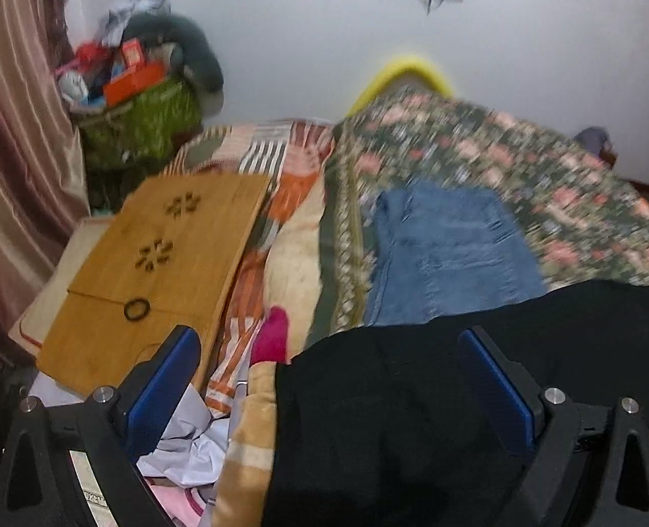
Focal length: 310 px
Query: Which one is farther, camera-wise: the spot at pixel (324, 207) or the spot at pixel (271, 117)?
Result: spot at pixel (271, 117)
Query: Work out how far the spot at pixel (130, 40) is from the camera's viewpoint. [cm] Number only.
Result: 81.0
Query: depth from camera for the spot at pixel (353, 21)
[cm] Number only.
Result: 99.5
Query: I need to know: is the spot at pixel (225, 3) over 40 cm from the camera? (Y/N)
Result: Y
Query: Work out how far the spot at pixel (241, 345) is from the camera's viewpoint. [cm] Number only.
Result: 41.3
